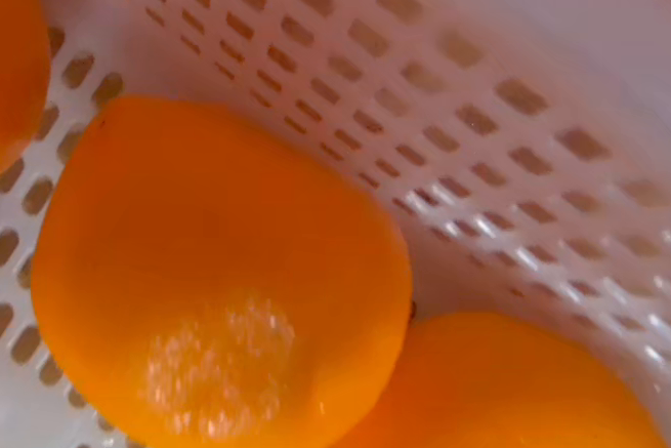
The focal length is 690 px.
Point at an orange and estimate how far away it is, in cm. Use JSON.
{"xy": [222, 269], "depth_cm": 11.7}
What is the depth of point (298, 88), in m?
0.143
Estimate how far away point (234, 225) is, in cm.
11.7
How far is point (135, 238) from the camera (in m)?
0.121
